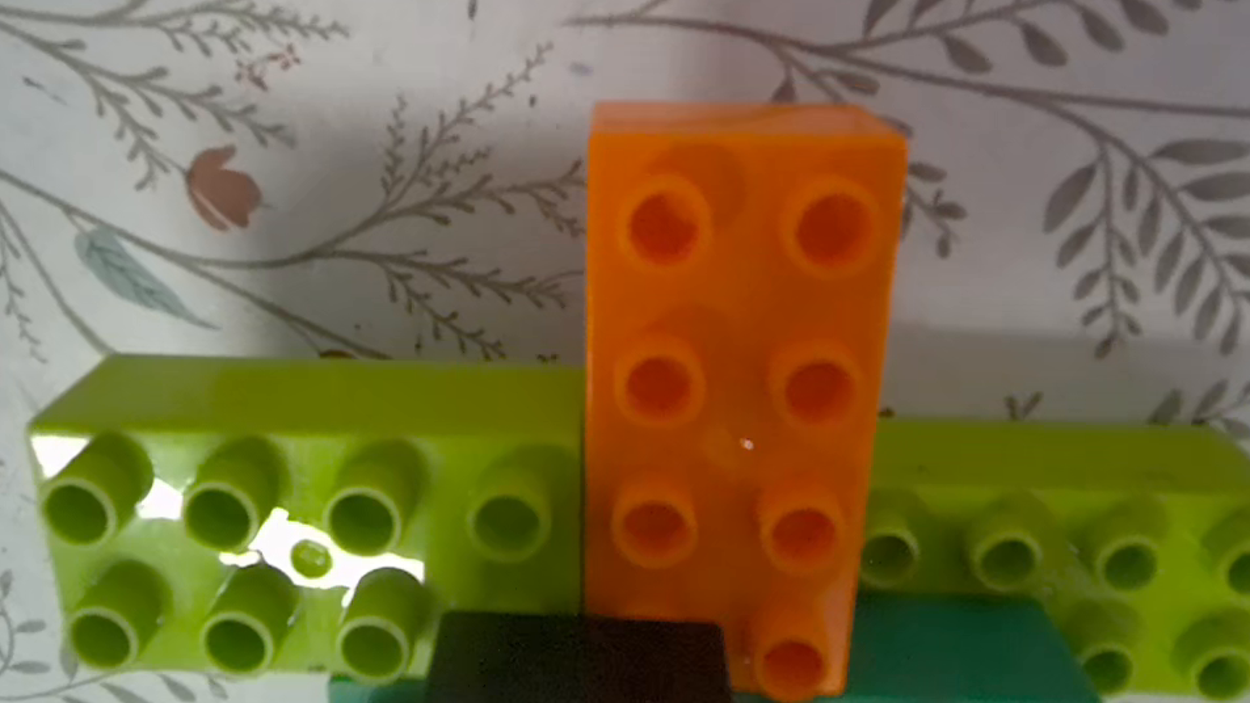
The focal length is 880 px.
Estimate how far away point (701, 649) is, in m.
0.095
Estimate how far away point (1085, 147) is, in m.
0.124
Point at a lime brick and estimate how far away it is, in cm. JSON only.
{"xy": [272, 506], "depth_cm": 10.2}
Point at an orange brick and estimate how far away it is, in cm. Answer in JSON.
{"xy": [744, 201], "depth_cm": 8.9}
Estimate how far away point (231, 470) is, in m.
0.101
